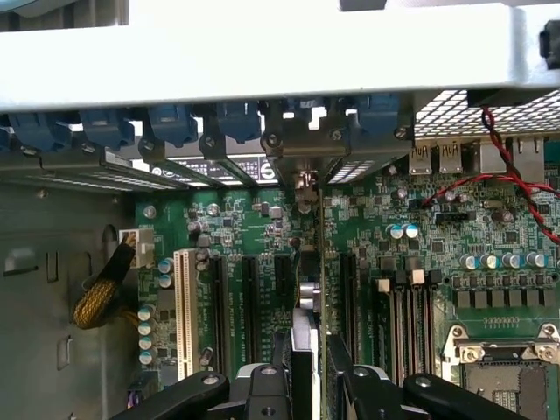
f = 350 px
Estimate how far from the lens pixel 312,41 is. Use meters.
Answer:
I'd estimate 0.069 m.
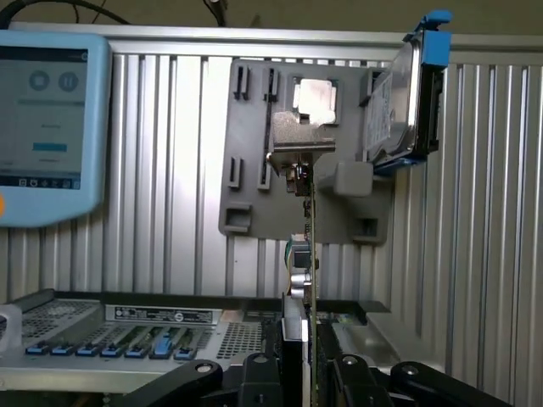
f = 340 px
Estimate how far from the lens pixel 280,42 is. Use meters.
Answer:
I'd estimate 0.418 m.
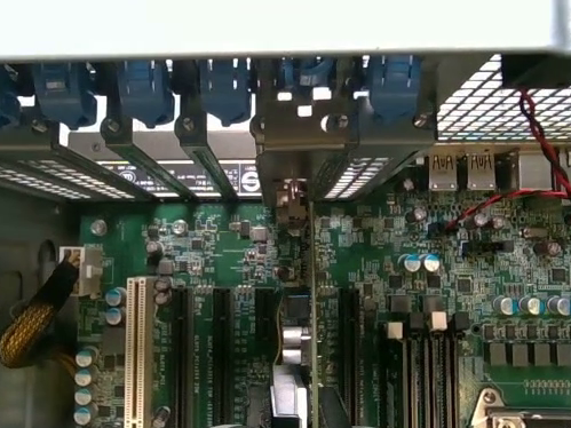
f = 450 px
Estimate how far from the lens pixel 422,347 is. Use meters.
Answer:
I'd estimate 0.215 m.
